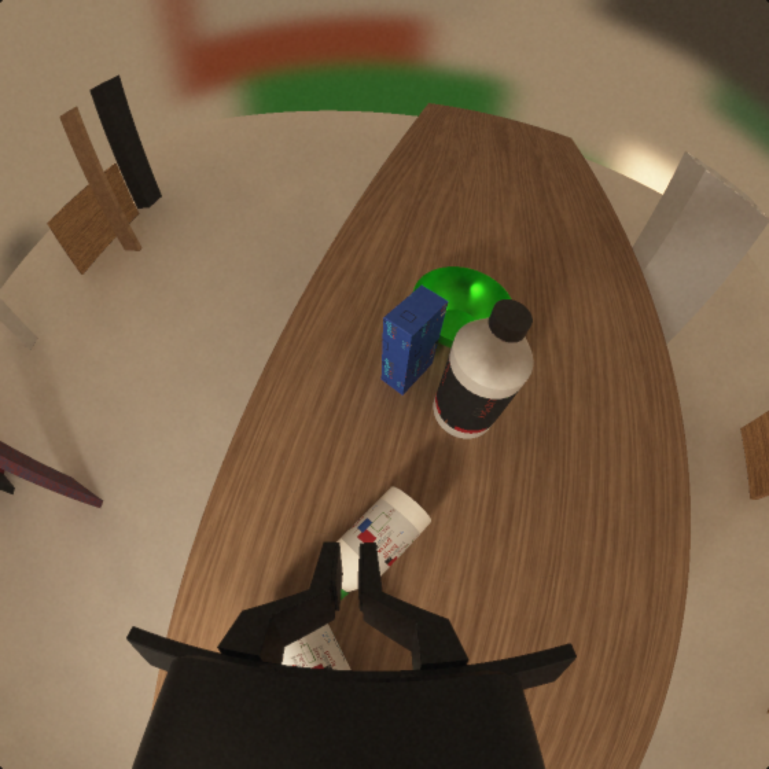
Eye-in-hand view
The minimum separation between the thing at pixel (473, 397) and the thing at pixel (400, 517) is 8.5 cm.
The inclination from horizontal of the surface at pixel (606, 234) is 0 degrees.
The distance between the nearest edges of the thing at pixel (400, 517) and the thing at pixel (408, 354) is 10.4 cm.
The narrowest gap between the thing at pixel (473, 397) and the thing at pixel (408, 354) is 2.6 cm.
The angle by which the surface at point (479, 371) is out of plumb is 35 degrees.
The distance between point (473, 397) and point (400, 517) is 11.2 cm.
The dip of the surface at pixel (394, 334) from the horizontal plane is 89 degrees.
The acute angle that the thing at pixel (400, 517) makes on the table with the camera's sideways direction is 47 degrees.
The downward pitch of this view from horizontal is 61 degrees.
